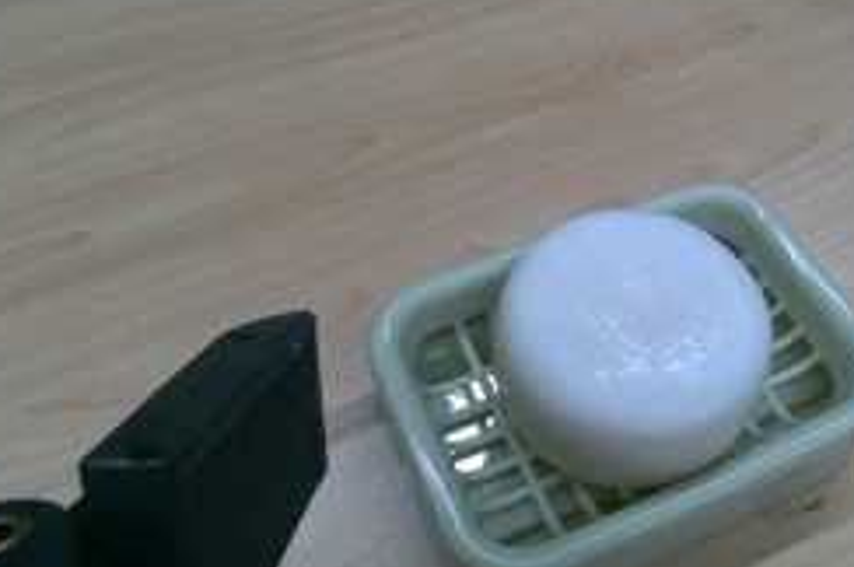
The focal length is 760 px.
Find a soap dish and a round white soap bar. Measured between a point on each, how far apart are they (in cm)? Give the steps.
Soap dish: pixel (544, 537), depth ~ 18.2 cm
Round white soap bar: pixel (631, 323), depth ~ 17.3 cm
Gap in the image plane ~ 5.5 cm
Depth gap = 18.2 - 17.3 = 0.9 cm
Total distance = sqrt(gap in the image plane**2 + depth gap**2) = sqrt(5.5**2 + 0.9**2) = 5.6 cm
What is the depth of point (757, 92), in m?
0.29
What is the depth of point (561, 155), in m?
0.27
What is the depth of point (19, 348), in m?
0.22
